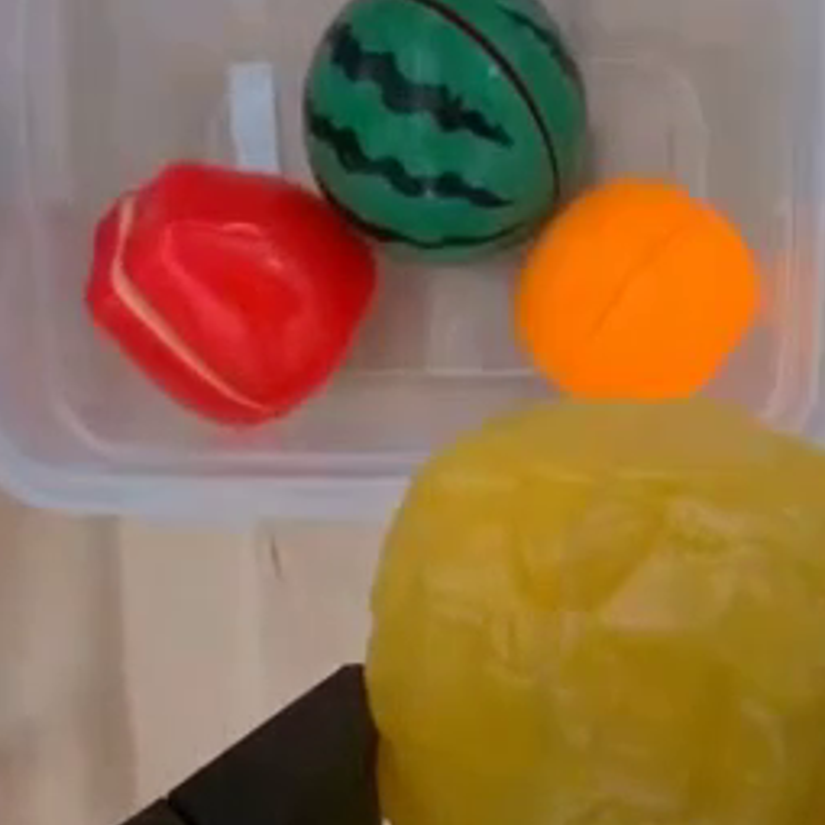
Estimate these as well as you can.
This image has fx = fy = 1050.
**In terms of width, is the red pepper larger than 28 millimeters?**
Yep

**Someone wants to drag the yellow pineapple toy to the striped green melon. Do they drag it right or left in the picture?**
Left

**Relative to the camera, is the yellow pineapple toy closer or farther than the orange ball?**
Closer

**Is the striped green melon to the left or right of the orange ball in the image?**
Left

